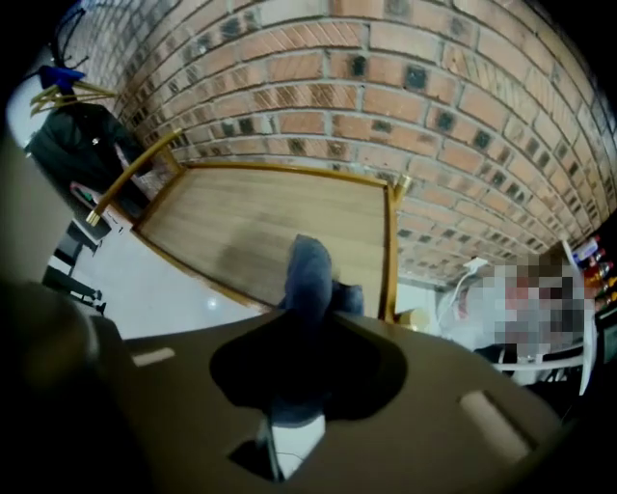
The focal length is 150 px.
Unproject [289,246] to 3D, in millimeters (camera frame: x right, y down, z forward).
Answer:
(-28, 6, 212)

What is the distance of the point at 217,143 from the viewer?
359 millimetres

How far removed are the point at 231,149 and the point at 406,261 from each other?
0.81 metres

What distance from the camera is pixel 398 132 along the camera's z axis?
0.22 meters

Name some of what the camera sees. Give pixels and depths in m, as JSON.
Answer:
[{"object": "blue cloth", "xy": [310, 275], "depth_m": 0.100}]

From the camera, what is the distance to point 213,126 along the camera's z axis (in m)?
0.31

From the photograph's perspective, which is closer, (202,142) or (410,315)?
(410,315)

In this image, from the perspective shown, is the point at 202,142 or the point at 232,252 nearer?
the point at 232,252

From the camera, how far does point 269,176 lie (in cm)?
31.0

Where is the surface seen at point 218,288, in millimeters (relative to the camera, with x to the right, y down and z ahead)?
(-124, 62, 176)

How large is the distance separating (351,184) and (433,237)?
38.5 cm

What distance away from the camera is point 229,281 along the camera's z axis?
0.19 m

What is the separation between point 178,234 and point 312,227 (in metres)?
0.28

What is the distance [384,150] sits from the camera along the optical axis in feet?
0.88

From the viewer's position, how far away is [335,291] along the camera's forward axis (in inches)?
4.23

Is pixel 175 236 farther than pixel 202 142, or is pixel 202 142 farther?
pixel 202 142

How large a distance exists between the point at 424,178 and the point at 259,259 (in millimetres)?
397

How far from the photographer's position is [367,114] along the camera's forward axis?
0.707ft
